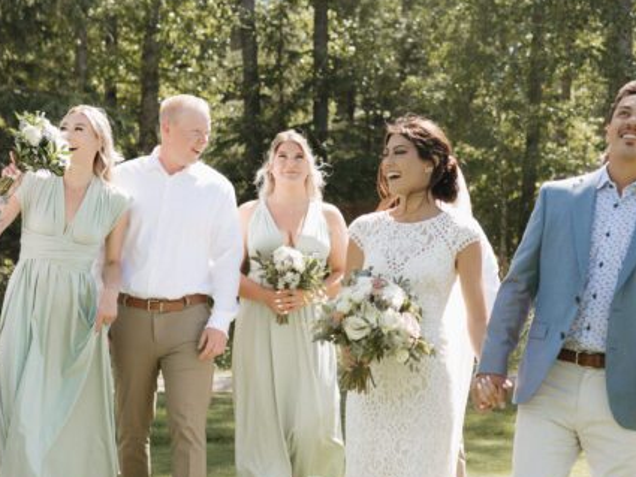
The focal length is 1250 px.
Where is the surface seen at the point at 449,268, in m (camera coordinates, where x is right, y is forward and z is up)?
(0.55, 5.19, -0.13)

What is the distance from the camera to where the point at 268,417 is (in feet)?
23.3

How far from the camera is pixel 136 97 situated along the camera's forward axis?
95.6 ft

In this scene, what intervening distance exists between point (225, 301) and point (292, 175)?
0.83 metres

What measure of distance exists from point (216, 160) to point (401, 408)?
66.7 ft

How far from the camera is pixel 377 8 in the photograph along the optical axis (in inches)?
1071

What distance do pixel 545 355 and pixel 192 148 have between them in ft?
9.19

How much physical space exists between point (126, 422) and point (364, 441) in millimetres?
2052

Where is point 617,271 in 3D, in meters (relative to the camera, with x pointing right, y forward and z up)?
(1.12, 4.61, -0.12)

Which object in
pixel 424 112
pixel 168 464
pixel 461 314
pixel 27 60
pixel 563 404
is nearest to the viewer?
pixel 563 404

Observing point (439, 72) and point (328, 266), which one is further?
point (439, 72)

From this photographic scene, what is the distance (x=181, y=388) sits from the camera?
666cm

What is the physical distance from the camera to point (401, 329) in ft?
16.0

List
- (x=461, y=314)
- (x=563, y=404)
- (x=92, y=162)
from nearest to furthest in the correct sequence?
(x=563, y=404) → (x=461, y=314) → (x=92, y=162)

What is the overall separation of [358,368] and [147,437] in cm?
222

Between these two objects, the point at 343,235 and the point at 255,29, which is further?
the point at 255,29

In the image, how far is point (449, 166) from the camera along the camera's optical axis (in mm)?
5307

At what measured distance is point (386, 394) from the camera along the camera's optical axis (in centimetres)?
520

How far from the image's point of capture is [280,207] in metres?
7.15

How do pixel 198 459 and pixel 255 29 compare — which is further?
pixel 255 29

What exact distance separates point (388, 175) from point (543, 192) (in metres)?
0.74

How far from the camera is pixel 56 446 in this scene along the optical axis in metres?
6.63

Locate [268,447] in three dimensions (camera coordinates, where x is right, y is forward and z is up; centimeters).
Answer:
(-27, 711, -117)
